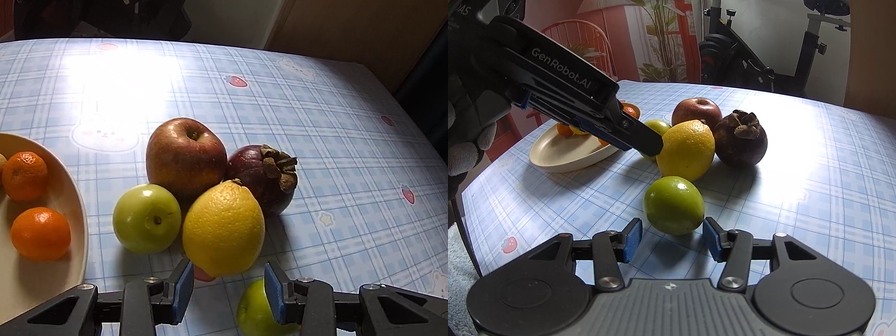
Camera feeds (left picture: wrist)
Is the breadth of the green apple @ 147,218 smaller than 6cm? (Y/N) Y
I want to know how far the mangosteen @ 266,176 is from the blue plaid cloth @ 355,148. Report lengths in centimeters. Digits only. 20.8
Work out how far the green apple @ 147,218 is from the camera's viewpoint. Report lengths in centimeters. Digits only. 18.3
